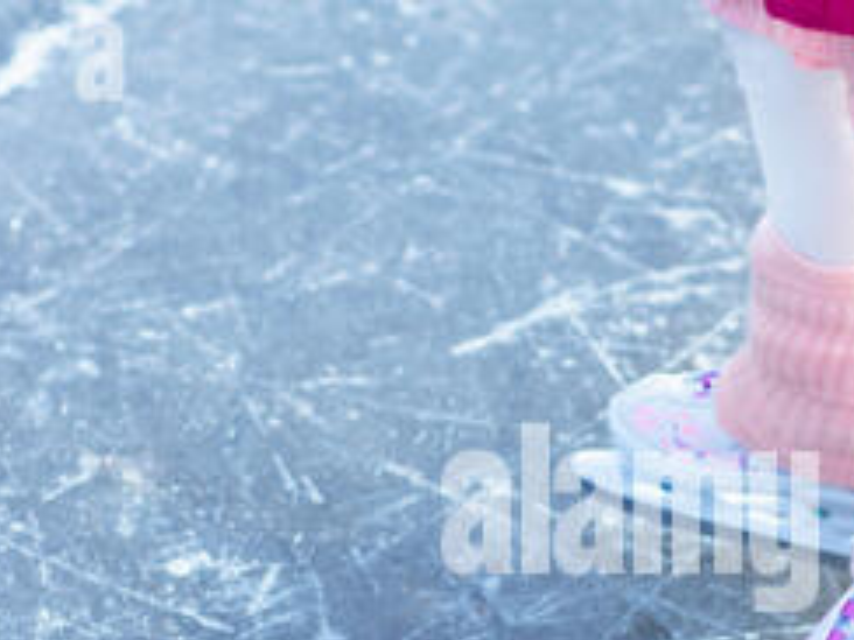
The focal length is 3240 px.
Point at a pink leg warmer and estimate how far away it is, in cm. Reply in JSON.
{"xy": [813, 358], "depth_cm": 173.1}
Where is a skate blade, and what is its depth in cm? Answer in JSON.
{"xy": [726, 501], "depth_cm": 180.1}
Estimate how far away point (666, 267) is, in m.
2.00
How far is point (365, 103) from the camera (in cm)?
214.2
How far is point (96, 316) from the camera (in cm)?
198.3
